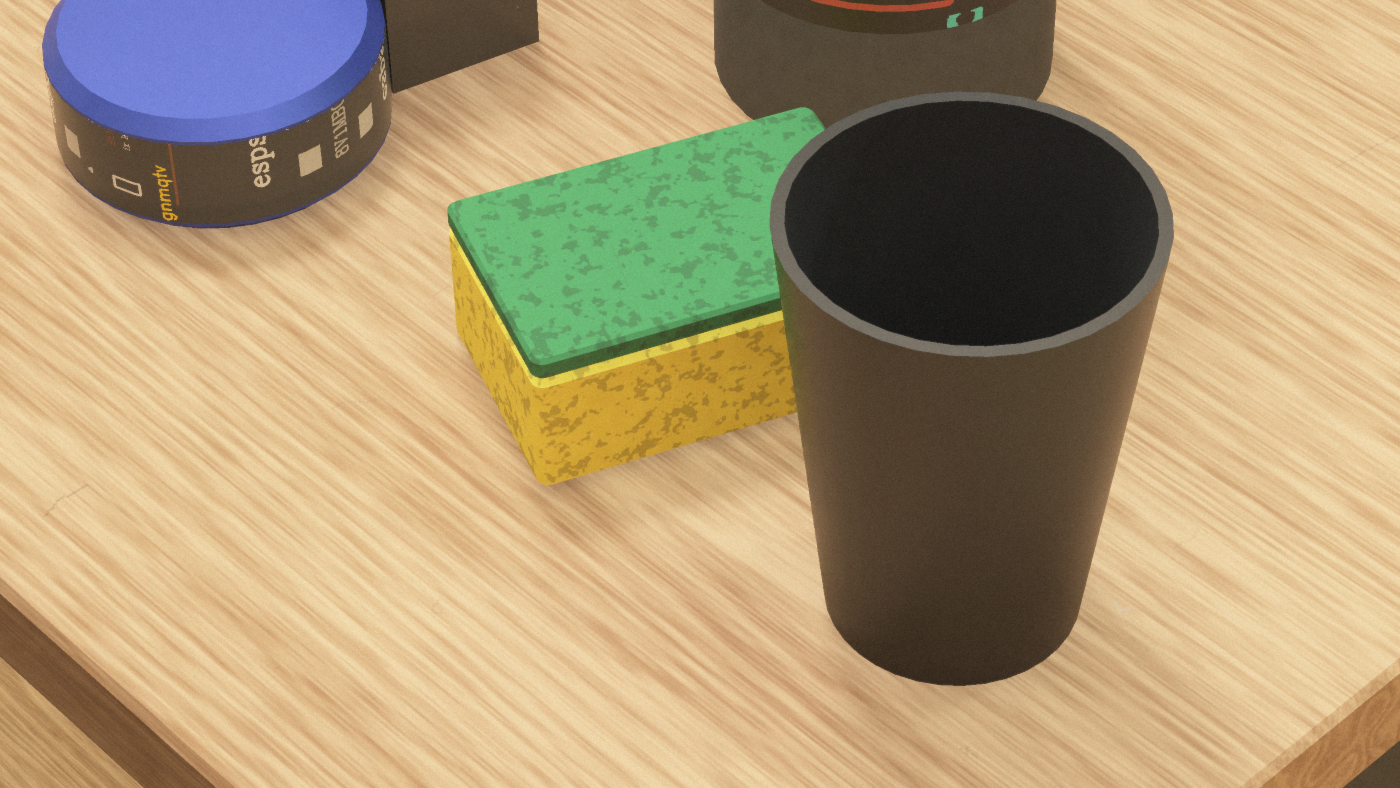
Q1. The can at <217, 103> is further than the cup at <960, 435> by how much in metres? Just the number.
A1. 0.157

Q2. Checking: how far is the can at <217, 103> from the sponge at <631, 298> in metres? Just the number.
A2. 0.128

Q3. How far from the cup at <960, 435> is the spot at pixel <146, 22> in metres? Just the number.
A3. 0.280

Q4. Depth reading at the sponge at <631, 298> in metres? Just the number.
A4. 0.829

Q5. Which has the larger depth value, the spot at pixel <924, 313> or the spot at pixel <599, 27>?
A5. spot at pixel <599, 27>

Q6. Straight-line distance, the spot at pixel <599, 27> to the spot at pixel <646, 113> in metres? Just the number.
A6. 0.038

